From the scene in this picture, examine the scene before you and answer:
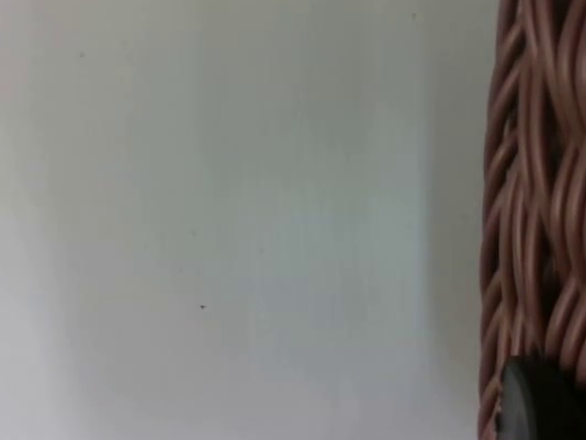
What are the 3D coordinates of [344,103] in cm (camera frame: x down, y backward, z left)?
(-4.0, -23.0, -1.7)

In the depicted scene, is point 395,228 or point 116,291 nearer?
point 116,291

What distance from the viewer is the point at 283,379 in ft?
0.81

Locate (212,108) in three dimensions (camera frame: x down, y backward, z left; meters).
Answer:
(-0.036, -0.215, 0.026)

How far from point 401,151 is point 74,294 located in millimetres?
121

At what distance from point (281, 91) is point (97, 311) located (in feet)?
0.30

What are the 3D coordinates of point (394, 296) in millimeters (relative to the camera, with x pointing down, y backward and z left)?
(29, -255, -39)

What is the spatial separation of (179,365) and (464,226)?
11.8 cm

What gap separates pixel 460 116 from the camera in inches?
9.72

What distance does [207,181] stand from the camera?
0.22 m

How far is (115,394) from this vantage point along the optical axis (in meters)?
0.23

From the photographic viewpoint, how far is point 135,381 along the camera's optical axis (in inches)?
8.92

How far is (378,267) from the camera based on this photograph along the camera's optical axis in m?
0.25

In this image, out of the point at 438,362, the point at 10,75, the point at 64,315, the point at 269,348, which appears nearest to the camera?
the point at 10,75

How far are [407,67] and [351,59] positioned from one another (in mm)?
22

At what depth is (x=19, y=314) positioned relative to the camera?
20.9 centimetres

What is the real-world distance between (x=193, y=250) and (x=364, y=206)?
0.208ft

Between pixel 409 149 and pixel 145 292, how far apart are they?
10.5 cm

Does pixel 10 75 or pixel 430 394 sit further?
pixel 430 394

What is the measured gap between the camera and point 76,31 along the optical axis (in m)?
0.20

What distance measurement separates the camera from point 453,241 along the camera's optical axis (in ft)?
0.85

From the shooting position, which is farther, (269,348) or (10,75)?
(269,348)

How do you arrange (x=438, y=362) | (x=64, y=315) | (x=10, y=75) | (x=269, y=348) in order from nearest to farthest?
(x=10, y=75) < (x=64, y=315) < (x=269, y=348) < (x=438, y=362)
